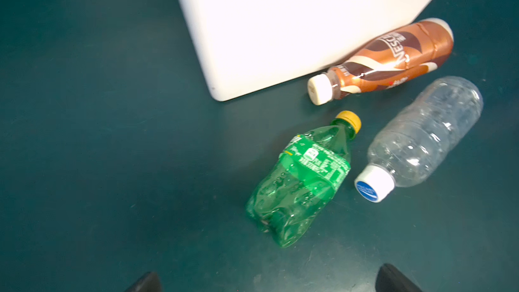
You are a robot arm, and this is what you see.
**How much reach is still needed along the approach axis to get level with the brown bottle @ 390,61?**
Approximately 18.6 cm.

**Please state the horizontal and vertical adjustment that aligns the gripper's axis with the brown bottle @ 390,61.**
Right 14.0 cm; up 6.6 cm.

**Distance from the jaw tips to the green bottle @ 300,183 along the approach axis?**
Approximately 10.9 cm.

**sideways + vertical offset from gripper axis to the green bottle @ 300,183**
Right 3.6 cm; down 3.0 cm.

